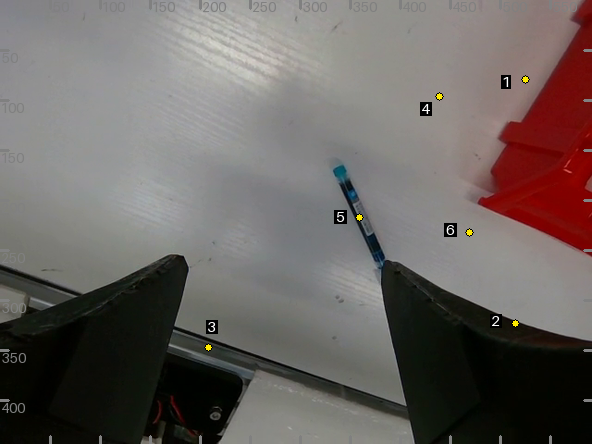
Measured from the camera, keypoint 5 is 288 mm away.
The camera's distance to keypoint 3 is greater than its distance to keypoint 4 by 66 mm.
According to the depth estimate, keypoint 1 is 262 mm from the camera.
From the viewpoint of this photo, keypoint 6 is 301 mm away.
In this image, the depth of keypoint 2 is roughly 82 mm.
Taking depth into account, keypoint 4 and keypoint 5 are 107 mm apart.
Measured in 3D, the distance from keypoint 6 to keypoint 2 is 239 mm.
